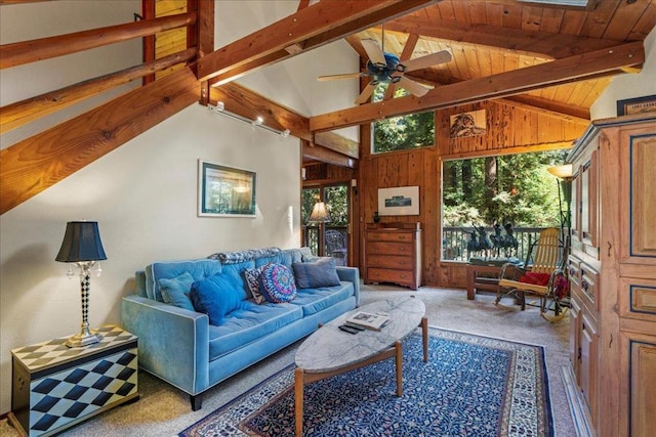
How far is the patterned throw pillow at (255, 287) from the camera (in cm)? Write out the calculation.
Edges: (254, 267), (257, 304)
Physical span ≈ 37.0 cm
Span in pixels = √((257 − 254)² + (304 − 267)²) = 37 px
Focal length ≈ 300 px
Depth = focal length × physical span ÷ span in pixels = 300 × 37.0 ÷ 37 = 300.0 cm
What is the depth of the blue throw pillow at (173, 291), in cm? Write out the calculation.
Edges: (185, 272), (185, 309)
Physical span ≈ 29.5 cm
Span in pixels = 309 − 272 = 37 px
Depth = focal length × physical span ÷ span in pixels = 300 × 29.5 ÷ 37 = 239.2 cm
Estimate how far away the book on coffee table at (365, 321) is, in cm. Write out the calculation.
Edges: (347, 318), (389, 323)
Physical span ≈ 33.0 cm
Span in pixels = √((389 − 347)² + (323 − 318)²) = 42 px
Depth = focal length × physical span ÷ span in pixels = 300 × 33.0 ÷ 42 = 235.7 cm
